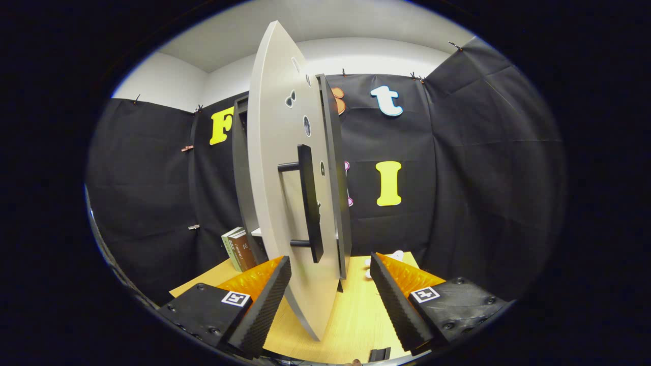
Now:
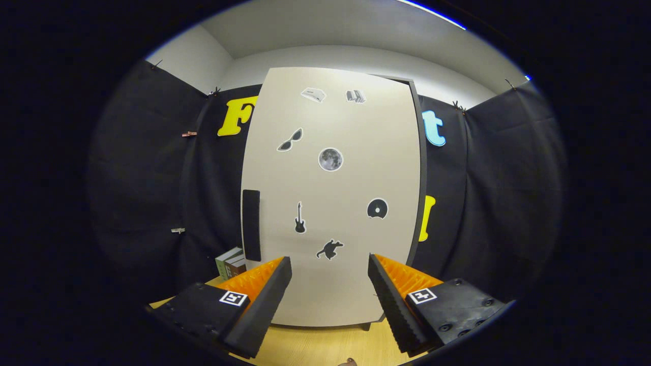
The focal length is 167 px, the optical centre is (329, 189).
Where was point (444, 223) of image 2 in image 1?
[420, 186]
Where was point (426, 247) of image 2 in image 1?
[402, 211]
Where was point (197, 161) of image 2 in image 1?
[199, 169]
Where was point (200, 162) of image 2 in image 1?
[201, 168]
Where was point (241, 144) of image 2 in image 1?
[229, 147]
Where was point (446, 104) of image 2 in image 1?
[402, 77]
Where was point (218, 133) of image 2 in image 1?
[210, 142]
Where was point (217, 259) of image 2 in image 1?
[223, 236]
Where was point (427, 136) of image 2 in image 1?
[382, 109]
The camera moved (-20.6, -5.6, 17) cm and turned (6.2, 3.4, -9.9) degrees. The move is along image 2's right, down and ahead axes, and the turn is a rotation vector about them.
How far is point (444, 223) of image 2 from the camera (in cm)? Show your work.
Match in image 1: (420, 186)
Lens distortion: too large to triangulate
Depth by eye: about 82.9 cm
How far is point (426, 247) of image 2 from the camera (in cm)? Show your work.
Match in image 1: (402, 211)
Lens distortion: too large to triangulate
Depth by eye: about 83.3 cm
